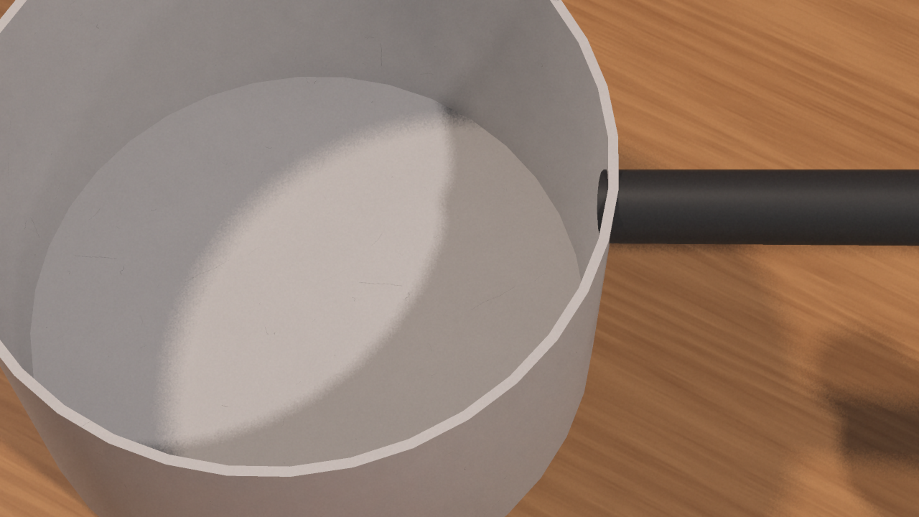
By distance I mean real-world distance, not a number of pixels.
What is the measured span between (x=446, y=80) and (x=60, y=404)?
0.21 meters

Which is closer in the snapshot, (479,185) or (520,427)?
(520,427)

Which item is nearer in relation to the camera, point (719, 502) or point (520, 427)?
point (520, 427)

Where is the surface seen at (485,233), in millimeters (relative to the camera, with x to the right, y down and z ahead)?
(9, -9, 771)

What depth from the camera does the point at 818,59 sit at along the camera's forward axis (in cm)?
80.5

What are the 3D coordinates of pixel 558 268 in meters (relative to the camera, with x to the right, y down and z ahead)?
(0.034, 0.003, 0.765)

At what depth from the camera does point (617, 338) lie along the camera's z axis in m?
0.76

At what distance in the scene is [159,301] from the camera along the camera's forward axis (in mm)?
761

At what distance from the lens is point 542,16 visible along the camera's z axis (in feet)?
2.27

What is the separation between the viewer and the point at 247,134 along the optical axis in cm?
79.0

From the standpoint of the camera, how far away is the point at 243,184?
2.562 feet

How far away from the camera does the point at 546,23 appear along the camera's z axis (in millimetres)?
694

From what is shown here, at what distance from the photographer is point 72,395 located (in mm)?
747

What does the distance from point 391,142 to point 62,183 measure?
115 mm

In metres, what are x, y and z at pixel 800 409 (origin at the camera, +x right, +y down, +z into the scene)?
(0.114, 0.050, 0.745)

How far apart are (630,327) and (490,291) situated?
49 millimetres

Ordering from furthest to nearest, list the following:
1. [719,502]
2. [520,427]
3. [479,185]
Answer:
[479,185]
[719,502]
[520,427]

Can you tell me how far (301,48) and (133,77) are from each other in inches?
2.40

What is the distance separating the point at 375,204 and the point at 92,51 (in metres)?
0.11

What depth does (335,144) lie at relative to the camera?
2.583 feet

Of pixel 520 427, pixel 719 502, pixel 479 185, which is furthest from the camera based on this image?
pixel 479 185

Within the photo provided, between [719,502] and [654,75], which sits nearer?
[719,502]

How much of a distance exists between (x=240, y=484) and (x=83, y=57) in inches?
7.07
